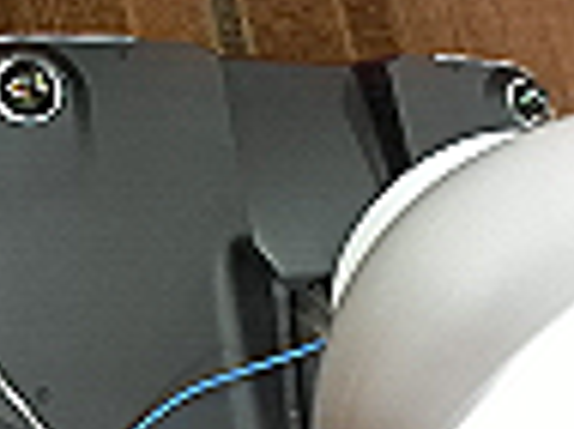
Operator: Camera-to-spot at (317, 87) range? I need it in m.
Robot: 0.579 m
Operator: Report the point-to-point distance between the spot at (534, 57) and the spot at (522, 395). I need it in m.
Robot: 1.136 m
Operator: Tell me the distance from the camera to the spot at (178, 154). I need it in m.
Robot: 0.455 m
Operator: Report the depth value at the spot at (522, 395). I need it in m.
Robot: 0.105 m
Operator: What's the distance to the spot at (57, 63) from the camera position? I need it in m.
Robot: 0.431 m
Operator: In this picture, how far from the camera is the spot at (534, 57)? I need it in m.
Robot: 1.104 m
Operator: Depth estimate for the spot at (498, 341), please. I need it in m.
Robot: 0.109 m
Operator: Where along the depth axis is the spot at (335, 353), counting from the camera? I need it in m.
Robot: 0.153 m
